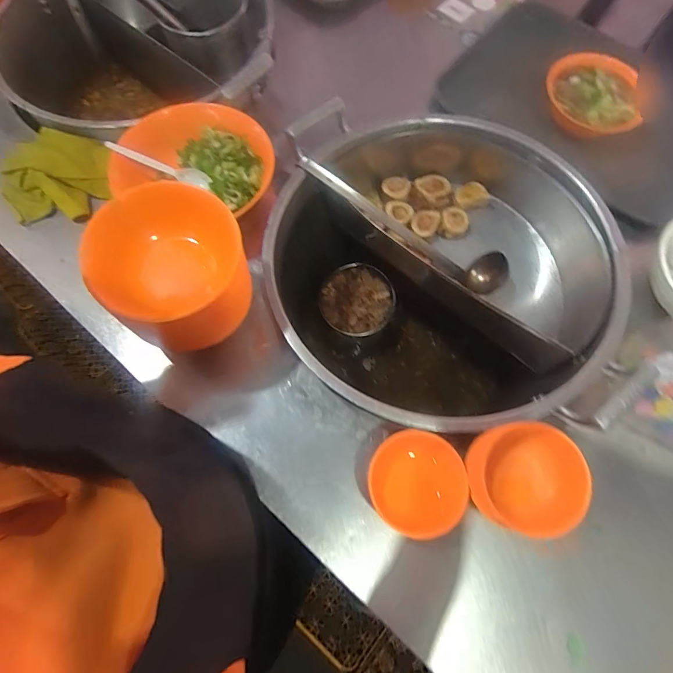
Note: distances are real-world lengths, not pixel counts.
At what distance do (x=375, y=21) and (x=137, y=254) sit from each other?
0.686 m

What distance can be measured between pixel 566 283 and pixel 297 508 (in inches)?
20.47

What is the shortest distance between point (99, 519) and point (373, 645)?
49.45 inches

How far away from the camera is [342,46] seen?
2.647 ft

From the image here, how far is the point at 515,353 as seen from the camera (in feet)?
2.026

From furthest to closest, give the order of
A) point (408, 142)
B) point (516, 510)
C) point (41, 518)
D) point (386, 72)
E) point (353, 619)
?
1. point (353, 619)
2. point (386, 72)
3. point (408, 142)
4. point (516, 510)
5. point (41, 518)

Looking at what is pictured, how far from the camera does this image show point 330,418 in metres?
0.509

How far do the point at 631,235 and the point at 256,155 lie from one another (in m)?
0.590

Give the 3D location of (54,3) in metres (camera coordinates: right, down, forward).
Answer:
(-0.572, -0.675, 0.815)

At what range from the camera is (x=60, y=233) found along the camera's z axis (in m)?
0.592

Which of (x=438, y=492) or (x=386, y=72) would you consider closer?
(x=438, y=492)

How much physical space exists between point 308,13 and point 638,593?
3.404ft

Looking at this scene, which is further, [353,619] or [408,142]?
[353,619]

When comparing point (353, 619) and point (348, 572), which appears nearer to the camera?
point (348, 572)

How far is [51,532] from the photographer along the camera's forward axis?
213 mm

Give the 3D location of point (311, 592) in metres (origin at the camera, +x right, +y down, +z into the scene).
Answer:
(-0.076, 0.785, 1.233)

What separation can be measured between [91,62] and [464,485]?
1.162 metres

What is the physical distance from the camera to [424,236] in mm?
671

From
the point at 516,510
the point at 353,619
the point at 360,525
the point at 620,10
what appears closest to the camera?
the point at 516,510

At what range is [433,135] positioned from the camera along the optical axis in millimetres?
637

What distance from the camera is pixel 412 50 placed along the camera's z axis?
78.7cm

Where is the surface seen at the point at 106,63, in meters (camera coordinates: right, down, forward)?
(-0.522, -0.621, 0.913)

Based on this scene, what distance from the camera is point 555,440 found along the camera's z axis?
1.353ft
